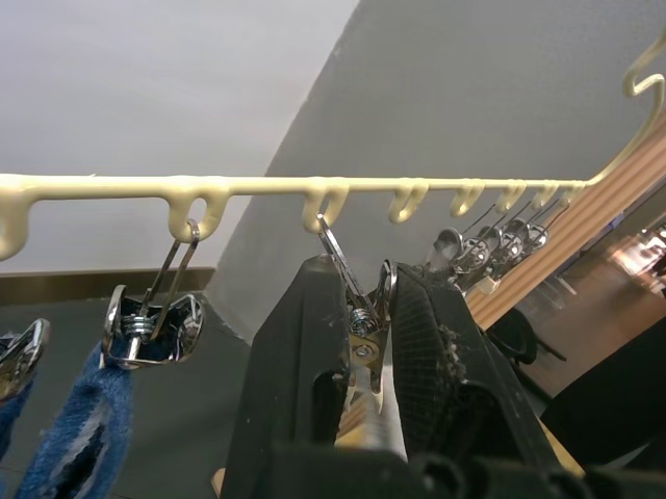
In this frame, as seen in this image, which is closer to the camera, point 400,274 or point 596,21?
point 400,274

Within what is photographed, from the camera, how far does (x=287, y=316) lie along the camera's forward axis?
0.241ft

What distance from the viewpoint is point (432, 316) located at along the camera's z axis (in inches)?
2.93

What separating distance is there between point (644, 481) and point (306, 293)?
56mm

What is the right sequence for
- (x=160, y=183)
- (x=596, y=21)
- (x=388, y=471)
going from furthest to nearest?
(x=596, y=21)
(x=160, y=183)
(x=388, y=471)

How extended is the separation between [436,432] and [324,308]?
28mm

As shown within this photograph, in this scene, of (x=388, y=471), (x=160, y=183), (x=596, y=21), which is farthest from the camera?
(x=596, y=21)

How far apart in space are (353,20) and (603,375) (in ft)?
3.142

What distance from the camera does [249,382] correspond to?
67mm

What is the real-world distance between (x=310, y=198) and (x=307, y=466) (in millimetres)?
66

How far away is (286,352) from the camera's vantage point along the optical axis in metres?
0.066

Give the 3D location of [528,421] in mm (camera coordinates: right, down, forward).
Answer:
(29, 26, 61)

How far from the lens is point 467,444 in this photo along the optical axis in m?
0.065

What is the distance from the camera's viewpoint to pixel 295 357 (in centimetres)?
6.5

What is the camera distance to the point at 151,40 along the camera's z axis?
2.250ft

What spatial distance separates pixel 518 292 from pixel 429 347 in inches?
17.31

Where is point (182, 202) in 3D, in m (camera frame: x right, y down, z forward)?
(-0.030, -0.009, 0.081)

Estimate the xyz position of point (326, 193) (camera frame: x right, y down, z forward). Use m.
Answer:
(-0.002, -0.015, 0.109)

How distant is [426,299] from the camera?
7.9 centimetres

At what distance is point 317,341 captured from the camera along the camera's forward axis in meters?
0.067

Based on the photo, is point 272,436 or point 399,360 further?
point 399,360
